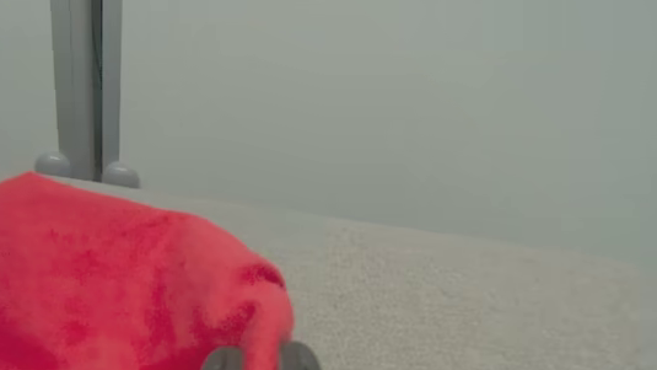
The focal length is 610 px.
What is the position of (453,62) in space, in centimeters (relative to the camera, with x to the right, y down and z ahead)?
(11.9, -11.7, 65.3)

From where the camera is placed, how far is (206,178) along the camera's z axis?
68.3cm

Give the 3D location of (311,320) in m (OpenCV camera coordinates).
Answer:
(-0.007, 0.055, 0.244)

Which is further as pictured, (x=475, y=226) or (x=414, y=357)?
(x=475, y=226)

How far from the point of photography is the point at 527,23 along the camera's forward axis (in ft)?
2.109

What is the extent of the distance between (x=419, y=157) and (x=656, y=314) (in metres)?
0.378

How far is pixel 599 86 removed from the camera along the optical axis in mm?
674

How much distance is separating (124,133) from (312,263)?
0.430 metres

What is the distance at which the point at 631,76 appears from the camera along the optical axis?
0.671m

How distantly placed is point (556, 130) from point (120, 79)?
0.455m

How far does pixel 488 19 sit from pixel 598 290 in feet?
1.180

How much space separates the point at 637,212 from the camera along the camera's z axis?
0.737 meters

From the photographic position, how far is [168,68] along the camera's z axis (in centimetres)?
63.2

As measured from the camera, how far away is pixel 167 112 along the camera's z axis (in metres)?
0.651

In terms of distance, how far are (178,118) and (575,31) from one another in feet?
1.304

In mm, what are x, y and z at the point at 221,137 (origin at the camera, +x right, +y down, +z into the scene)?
(-116, -51, 665)

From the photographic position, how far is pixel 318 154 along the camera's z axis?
2.236 ft

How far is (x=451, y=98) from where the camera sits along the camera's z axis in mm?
667

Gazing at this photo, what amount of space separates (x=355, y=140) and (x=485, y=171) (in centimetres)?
14.7
